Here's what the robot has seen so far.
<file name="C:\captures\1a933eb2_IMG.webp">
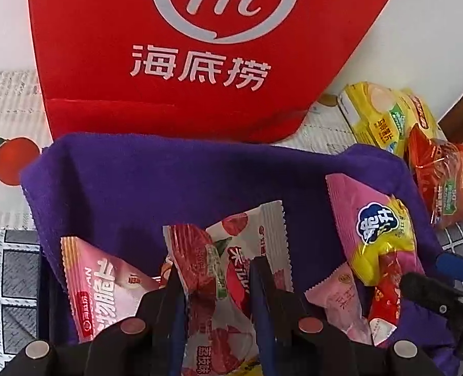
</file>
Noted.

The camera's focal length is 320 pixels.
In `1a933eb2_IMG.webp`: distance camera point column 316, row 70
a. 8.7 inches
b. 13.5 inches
a
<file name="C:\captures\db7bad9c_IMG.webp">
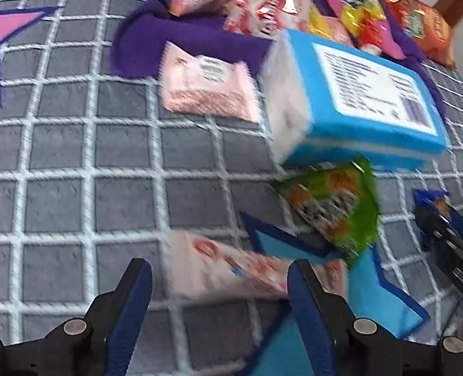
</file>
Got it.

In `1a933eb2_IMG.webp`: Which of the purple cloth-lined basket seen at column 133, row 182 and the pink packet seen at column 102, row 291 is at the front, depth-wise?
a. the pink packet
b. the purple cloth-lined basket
a
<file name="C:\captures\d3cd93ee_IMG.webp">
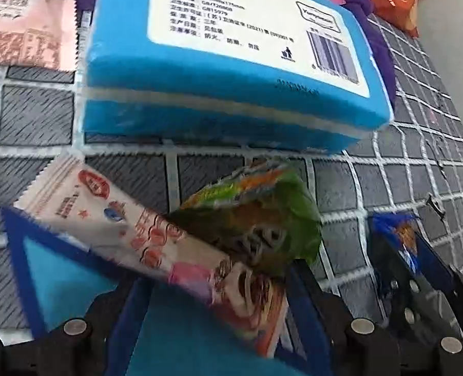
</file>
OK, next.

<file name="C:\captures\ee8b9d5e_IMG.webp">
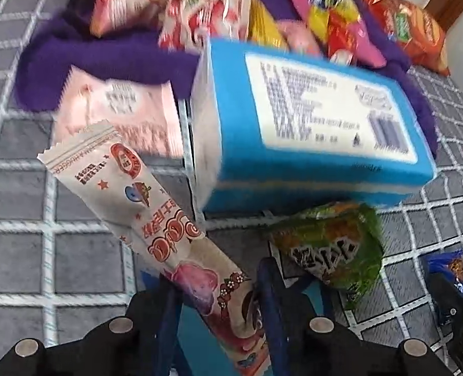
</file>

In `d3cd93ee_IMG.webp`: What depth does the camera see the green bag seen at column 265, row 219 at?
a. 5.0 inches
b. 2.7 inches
a
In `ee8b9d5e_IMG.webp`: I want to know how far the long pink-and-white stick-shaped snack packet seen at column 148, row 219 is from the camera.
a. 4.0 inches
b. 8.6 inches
a
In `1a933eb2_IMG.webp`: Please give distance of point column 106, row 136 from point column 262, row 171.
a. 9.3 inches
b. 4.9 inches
b
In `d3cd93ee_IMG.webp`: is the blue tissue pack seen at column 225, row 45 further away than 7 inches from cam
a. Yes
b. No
b
